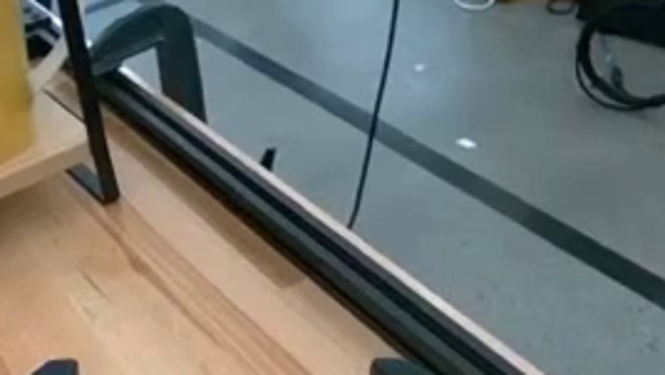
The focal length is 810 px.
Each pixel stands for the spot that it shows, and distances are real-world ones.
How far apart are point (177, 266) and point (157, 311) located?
0.116 ft

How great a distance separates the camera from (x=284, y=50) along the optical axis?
8.053ft

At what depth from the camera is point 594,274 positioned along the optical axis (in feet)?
5.41

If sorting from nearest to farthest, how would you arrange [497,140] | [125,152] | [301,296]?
1. [301,296]
2. [125,152]
3. [497,140]

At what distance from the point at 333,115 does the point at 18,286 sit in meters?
1.75

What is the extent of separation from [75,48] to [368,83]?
1889 mm

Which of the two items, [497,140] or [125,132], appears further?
[497,140]

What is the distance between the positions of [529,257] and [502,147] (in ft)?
1.32

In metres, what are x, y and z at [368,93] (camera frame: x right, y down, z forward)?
(0.080, -0.247, 2.234)

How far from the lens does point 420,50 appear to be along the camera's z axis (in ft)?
8.04

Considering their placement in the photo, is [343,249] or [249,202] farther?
[249,202]

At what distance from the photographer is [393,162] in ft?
6.46

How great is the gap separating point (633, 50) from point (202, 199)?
2.12m

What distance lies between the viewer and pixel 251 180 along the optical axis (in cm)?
46.9

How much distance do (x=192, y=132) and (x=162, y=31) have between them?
12.9cm

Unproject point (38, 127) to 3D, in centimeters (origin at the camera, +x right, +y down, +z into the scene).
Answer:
(-17.5, -3.7, 46.0)

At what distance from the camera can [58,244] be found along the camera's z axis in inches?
17.52

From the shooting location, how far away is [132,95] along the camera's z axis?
0.55 metres

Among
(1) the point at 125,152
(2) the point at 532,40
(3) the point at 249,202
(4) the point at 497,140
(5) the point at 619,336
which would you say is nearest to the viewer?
(3) the point at 249,202

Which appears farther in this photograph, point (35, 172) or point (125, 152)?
point (125, 152)

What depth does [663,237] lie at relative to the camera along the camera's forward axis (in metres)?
1.75

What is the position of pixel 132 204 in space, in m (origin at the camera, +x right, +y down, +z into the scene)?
(-0.121, 0.010, 0.477)

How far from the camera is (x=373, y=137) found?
205.1cm
